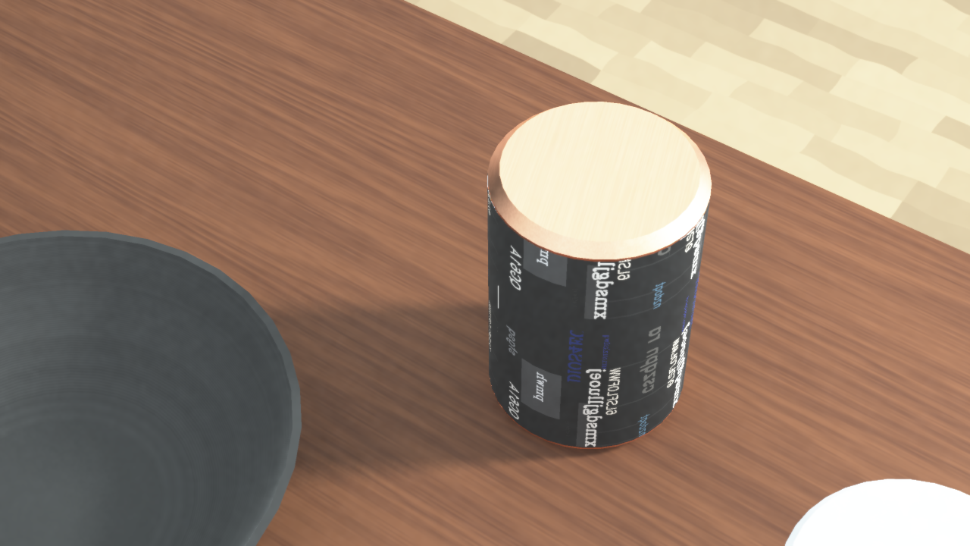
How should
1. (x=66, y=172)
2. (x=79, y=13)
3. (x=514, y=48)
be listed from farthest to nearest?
(x=514, y=48)
(x=79, y=13)
(x=66, y=172)

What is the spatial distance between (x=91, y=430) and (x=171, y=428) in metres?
0.030

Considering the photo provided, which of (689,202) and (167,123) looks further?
(167,123)

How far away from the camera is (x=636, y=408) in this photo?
0.545 meters

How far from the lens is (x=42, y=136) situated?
677mm

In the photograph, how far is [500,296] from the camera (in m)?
0.524

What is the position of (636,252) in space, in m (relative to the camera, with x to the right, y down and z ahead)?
(0.048, -0.006, 0.482)

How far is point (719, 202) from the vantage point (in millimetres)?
647

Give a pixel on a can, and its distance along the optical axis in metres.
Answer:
(593, 271), 0.486 metres

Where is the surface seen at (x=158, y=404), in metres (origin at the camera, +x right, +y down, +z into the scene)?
(-0.121, 0.049, 0.568)

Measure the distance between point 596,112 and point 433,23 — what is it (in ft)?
0.739

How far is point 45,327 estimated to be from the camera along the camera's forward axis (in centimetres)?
57.7

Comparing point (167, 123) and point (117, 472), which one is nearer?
point (117, 472)

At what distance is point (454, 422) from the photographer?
0.571 meters

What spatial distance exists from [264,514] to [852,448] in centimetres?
21.8

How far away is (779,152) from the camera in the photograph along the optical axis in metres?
1.745

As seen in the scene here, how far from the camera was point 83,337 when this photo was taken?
57.7 cm

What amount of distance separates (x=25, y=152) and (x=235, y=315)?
0.176m
